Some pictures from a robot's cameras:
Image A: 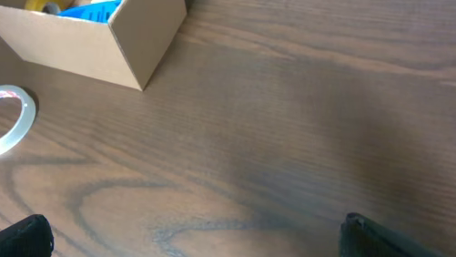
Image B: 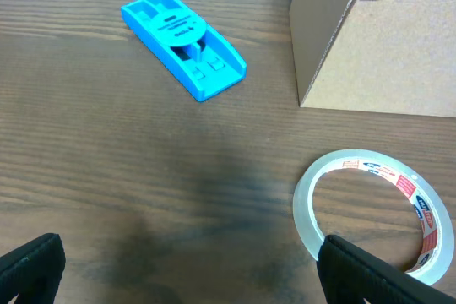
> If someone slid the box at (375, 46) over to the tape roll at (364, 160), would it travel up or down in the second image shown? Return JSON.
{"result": "down"}
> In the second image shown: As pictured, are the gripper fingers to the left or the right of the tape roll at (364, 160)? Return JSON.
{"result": "left"}
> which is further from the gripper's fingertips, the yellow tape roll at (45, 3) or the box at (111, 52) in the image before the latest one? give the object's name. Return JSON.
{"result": "yellow tape roll"}
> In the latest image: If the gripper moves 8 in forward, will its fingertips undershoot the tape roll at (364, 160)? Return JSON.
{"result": false}
